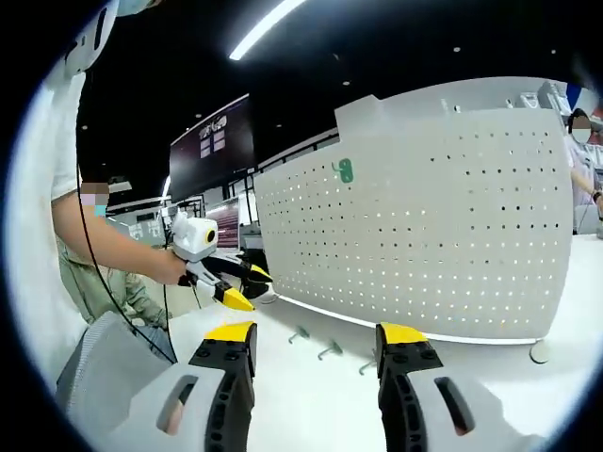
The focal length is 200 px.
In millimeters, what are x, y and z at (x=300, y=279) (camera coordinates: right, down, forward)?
(-33, 121, 496)

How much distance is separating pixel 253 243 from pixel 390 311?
2729 millimetres

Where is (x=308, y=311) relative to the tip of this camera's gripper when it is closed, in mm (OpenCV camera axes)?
(-23, 147, 352)

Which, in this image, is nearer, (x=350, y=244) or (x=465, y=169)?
(x=465, y=169)

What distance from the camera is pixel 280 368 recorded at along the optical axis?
280mm

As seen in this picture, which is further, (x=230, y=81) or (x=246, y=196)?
(x=246, y=196)

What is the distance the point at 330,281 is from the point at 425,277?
0.207 metres

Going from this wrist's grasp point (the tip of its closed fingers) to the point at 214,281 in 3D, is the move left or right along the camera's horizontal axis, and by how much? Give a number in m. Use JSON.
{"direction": "left", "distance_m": 0.165}

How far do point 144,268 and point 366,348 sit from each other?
0.420 metres

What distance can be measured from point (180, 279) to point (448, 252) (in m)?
0.448

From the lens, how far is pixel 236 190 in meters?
6.169

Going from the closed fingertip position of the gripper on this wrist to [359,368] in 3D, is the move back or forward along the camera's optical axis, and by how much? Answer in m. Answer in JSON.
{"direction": "forward", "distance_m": 0.130}

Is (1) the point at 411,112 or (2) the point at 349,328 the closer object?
(2) the point at 349,328

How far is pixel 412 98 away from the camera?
211.1 cm

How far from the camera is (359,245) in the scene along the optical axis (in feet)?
1.175

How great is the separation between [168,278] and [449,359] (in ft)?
1.619

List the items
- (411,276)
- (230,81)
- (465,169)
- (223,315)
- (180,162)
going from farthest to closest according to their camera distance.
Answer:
(230,81)
(180,162)
(223,315)
(411,276)
(465,169)

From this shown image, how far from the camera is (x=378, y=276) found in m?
0.341

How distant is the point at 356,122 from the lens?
2.678 metres

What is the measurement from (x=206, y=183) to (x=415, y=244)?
2.680 feet

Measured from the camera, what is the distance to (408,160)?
0.869ft

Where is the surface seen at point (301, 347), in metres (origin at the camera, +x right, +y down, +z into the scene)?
(-0.021, 0.223, 0.335)

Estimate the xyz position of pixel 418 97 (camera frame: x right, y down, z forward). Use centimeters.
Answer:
(149.0, -189.3, 204.3)

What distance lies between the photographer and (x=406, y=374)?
0.166ft

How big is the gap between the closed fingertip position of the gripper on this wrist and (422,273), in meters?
0.227

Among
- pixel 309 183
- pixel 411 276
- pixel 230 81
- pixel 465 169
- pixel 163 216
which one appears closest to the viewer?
pixel 465 169

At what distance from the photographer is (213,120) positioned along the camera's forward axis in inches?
27.76
